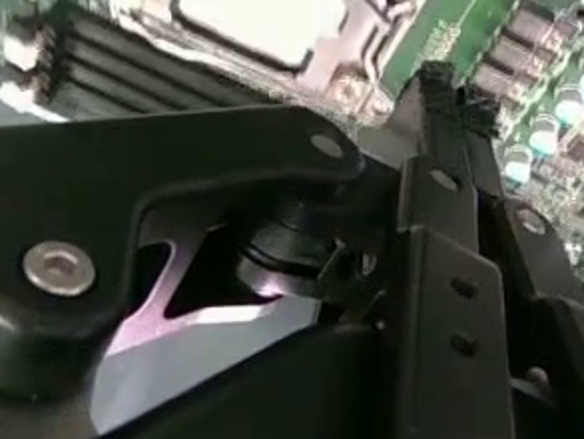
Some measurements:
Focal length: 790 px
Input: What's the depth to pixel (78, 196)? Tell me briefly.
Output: About 8.4 cm from the camera.
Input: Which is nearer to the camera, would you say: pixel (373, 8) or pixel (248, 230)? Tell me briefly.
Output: Going with pixel (248, 230).
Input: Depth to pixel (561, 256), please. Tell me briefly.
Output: Roughly 11.9 cm.
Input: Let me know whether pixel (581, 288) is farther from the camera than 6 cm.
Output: yes
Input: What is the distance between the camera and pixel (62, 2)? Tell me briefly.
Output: Somewhere near 24.7 cm.
